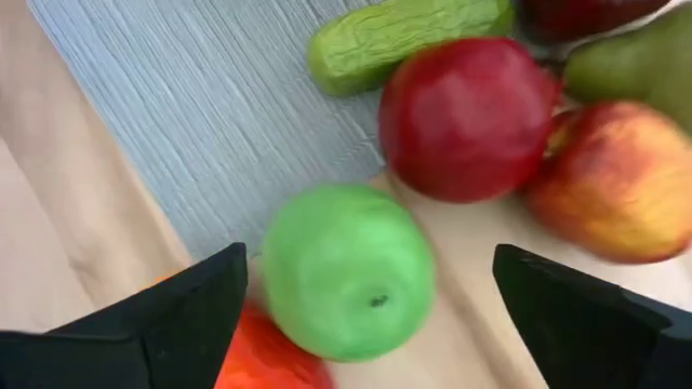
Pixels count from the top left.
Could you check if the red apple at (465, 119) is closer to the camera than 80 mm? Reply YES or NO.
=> NO.
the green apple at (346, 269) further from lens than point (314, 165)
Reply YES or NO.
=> NO.
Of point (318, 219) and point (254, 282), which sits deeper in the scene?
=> Point (254, 282).
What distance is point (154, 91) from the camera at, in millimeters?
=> 204 mm.
